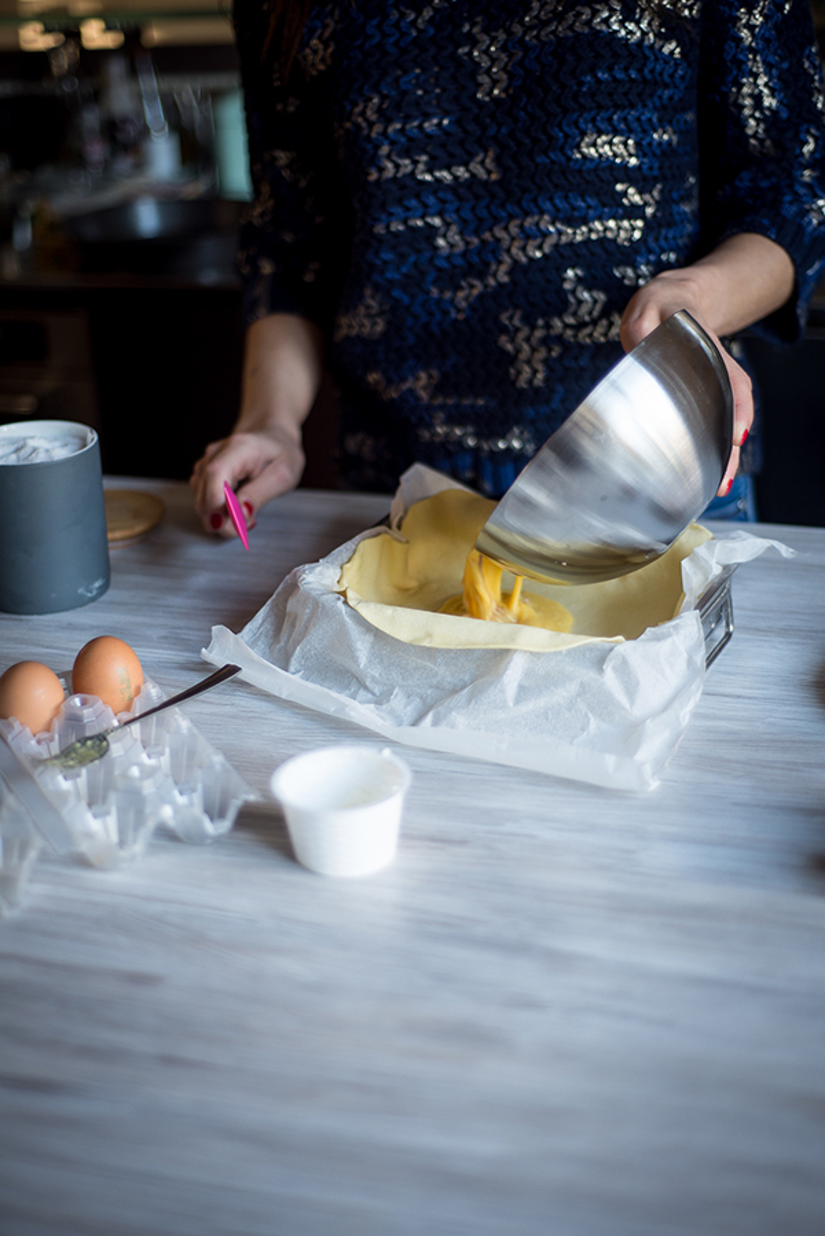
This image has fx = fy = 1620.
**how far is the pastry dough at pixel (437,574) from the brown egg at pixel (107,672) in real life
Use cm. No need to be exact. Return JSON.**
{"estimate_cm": 30}

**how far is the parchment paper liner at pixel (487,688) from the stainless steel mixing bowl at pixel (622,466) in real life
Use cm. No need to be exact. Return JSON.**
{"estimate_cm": 17}

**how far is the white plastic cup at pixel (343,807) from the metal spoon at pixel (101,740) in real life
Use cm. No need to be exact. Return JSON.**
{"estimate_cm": 18}

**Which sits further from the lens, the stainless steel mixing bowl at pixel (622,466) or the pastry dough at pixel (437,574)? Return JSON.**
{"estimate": "pastry dough"}

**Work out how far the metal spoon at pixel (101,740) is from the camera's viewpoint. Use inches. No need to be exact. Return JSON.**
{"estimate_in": 42}

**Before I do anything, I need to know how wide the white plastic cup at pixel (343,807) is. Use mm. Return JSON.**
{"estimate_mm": 80}

